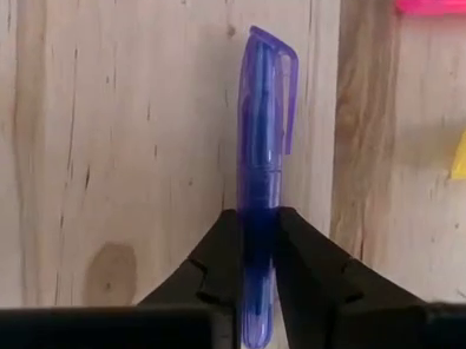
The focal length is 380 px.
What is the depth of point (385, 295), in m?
0.06
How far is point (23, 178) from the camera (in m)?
0.10
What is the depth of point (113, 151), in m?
0.09
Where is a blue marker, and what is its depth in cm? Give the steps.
Pixel: (270, 59)
Endpoints: (243, 342), (273, 36)
Span in the image = sqrt((273 - 243)^2 + (342 - 36)^2) = 307 px
Physical span: about 7.1 cm
Distance = focal length * physical span / span in the image = 380 * 7.1 / 307 = 8.8 cm
